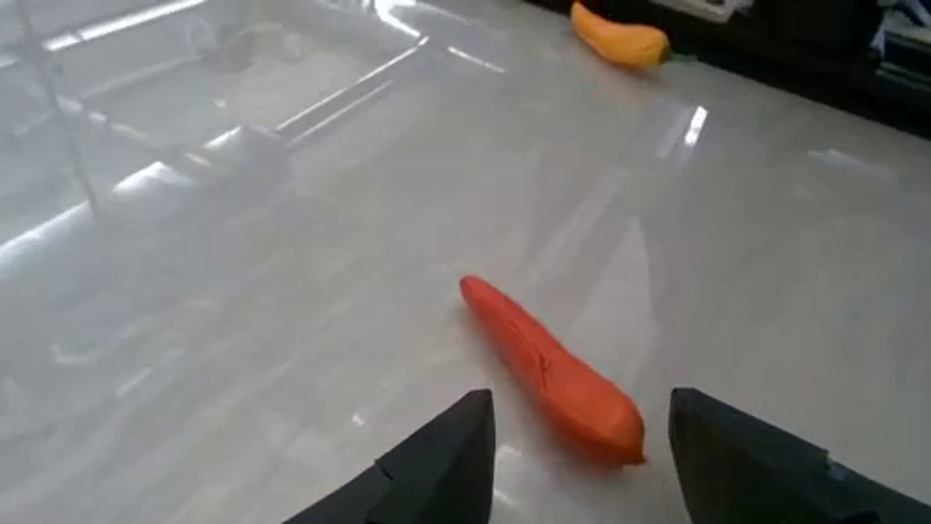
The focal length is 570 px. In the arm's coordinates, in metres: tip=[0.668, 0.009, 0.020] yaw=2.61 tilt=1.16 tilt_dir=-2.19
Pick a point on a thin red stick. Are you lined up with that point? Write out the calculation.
Thin red stick: pixel (549, 373)
Spot straight below the gripper: (579, 422)
Gap right in the picture ~ -0.006 m
Gap up in the picture ~ 0.009 m
Picture right, in the arm's axes = (cos(yaw), sin(yaw)) = (cos(2.61), sin(2.61)) = (-0.862, 0.507)
Picture up, in the arm's axes = (-sin(yaw), cos(yaw)) = (-0.507, -0.862)
Move = gap right * picture right + gap up * picture up = -0.006 * (-0.862, 0.507) + 0.009 * (-0.507, -0.862) = (0.001, -0.011) m
New position = tip + move = (0.668, 0.009) + (0.001, -0.011) = (0.669, -0.002) m
Length of the move = sqrt(0.001**2 + (-0.011)**2) = 0.011 m
Lined up (within 0.02 m)? 0.011 < 0.02, so yes
